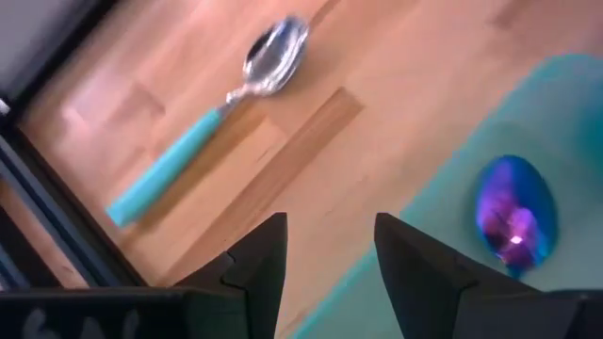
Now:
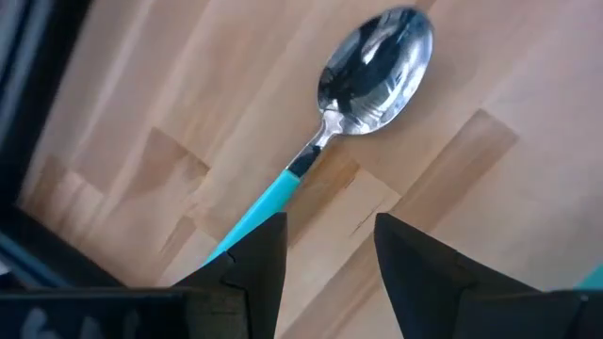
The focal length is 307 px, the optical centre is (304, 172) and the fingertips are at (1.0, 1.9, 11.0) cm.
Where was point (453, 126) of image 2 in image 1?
[324, 96]
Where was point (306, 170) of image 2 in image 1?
[229, 115]
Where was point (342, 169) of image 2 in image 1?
[252, 118]
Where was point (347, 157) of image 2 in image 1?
[256, 111]
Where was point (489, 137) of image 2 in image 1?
[347, 104]
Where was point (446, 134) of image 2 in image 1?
[319, 100]
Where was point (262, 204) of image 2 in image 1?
[194, 132]
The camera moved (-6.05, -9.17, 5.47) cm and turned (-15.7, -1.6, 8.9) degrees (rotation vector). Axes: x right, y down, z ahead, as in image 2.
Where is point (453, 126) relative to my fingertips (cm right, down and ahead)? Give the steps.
Same point in image 1: (324, 96)
Lens distortion: small
Corrected for the turn = (324, 96) rotated by (15.7, 1.6, -8.9) degrees = (315, -6)
Parallax in x = 315 - 453 = -138 px
Pixels from centre = 315 - 304 = 11 px
Depth = (focal length * move right - pixels from centre * move ahead) / parallax = (307 * (-6.05) - 11 * 5.47) / (-138) = (-1857.35 - 60.17) / (-138) = -1917.52 / (-138) = 13.9 cm
Right of the camera = (x - centre x) * depth / focal length = (453 - 304) * 13.9 / 307 = 6.7 cm
Down from the camera = (y - centre y) * depth / focal length = (126 - 172) * 13.9 / 307 = -2.1 cm
Offset = (right, down, depth) - fingertips = (6.7, -2.1, 13.9) - (1.0, 1.9, 11.0) = (5.7, -4.0, 2.9) cm
If I closed now, would that point be between the fingertips? no
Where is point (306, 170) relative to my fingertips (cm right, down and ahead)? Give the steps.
Same point in image 1: (229, 115)
Lens distortion: small
Corrected for the turn = (229, 115) rotated by (15.7, 1.6, -8.9) degrees = (216, 35)
Parallax in y = 35 - 170 = -135 px
Pixels from centre = 35 - 172 = -137 px
Depth = (focal length * move down - pixels from centre * move ahead) / parallax = (307 * (-9.17) - (-137) * 5.47) / (-135) = (-2815.19 - (-749.39)) / (-135) = -2065.8 / (-135) = 15.3 cm
Right of the camera = (x - centre x) * depth / focal length = (306 - 304) * 15.3 / 307 = 0.1 cm
Down from the camera = (y - centre y) * depth / focal length = (170 - 172) * 15.3 / 307 = -0.1 cm
Offset = (right, down, depth) - fingertips = (0.1, -0.1, 15.3) - (1.0, 1.9, 11.0) = (-0.9, -2.0, 4.3) cm
If I closed now, would that point be between the fingertips? no
